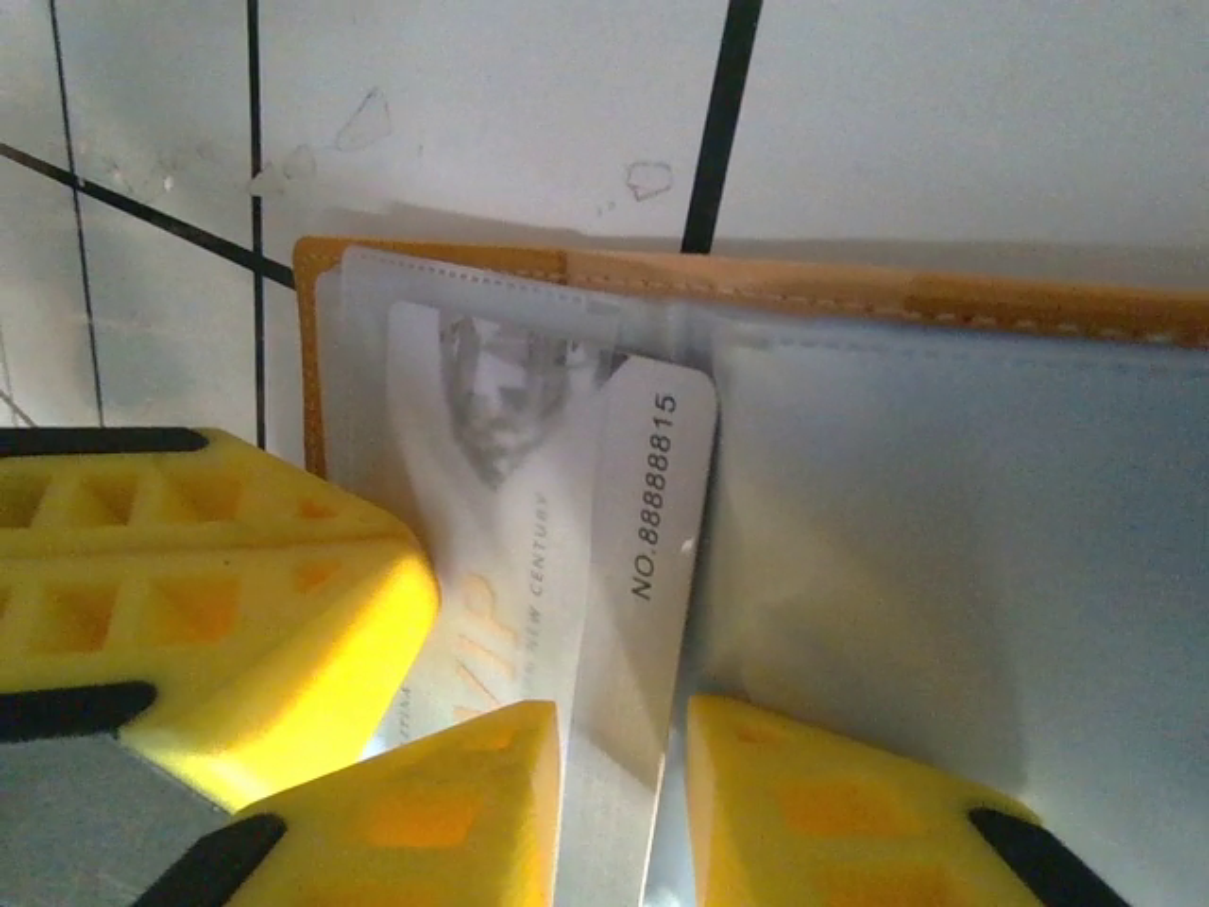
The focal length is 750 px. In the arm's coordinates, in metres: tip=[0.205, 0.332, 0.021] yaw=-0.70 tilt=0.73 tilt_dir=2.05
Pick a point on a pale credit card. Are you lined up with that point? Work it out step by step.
Pale credit card: at (552, 454)
Spot straight below the gripper: (634, 727)
Offset right in the image ≈ -0.011 m
Offset up in the image ≈ 0.035 m
Image right, in the arm's axes = (cos(yaw), sin(yaw)) = (cos(-0.70), sin(-0.70)) = (0.765, -0.644)
Image up, in the arm's axes = (-sin(yaw), cos(yaw)) = (0.644, 0.765)
Move = offset right × image right + offset up × image up = -0.011 × (0.765, -0.644) + 0.035 × (0.644, 0.765) = (0.014, 0.034) m
Target = tip + move = (0.205, 0.332) + (0.014, 0.034) = (0.219, 0.366) m
Distance to move = √(0.014² + 0.034²) = 0.037 m
Lined up (within 0.02 m)? 0.037 ≥ 0.02, so no
